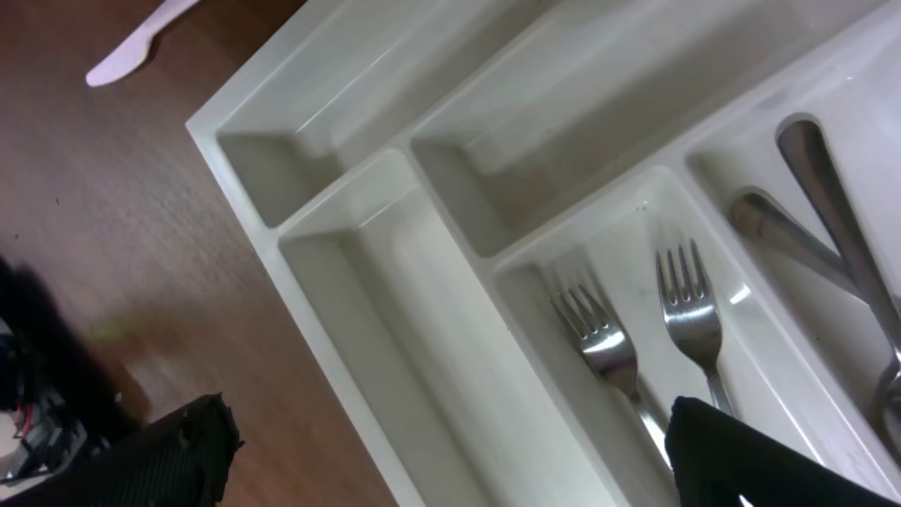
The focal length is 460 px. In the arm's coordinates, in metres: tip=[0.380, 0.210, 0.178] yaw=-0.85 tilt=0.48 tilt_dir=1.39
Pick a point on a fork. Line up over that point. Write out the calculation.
Fork: at (686, 297)
Spot straight below the gripper: (541, 295)
Offset right in the image ≈ 0.076 m
Offset up in the image ≈ 0.003 m
Image right, in the arm's axes = (cos(yaw), sin(yaw)) = (cos(-0.85), sin(-0.85)) = (0.660, -0.751)
Image up, in the arm's axes = (-sin(yaw), cos(yaw)) = (0.751, 0.660)
Move = offset right · image right + offset up · image up = 0.076 · (0.660, -0.751) + 0.003 · (0.751, 0.660) = (0.052, -0.055) m
New position = tip + move = (0.380, 0.210) + (0.052, -0.055) = (0.432, 0.155) m
Length of the move = √(0.052² + (-0.055)²) = 0.076 m
Already lined up (within 0.02 m)? 0.076 ≥ 0.02, so no
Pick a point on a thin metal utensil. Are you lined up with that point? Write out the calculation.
Thin metal utensil: at (798, 140)
Spot straight below the gripper: (541, 295)
Offset right in the image ≈ 0.122 m
Offset up in the image ≈ 0.083 m
Image right, in the arm's axes = (cos(yaw), sin(yaw)) = (cos(-0.85), sin(-0.85)) = (0.660, -0.751)
Image up, in the arm's axes = (-sin(yaw), cos(yaw)) = (0.751, 0.660)
Move = offset right · image right + offset up · image up = 0.122 · (0.660, -0.751) + 0.083 · (0.751, 0.660) = (0.143, -0.037) m
New position = tip + move = (0.380, 0.210) + (0.143, -0.037) = (0.523, 0.173) m
Length of the move = √(0.143² + (-0.037)²) = 0.148 m
Lined up (within 0.02 m)? 0.148 ≥ 0.02, so no
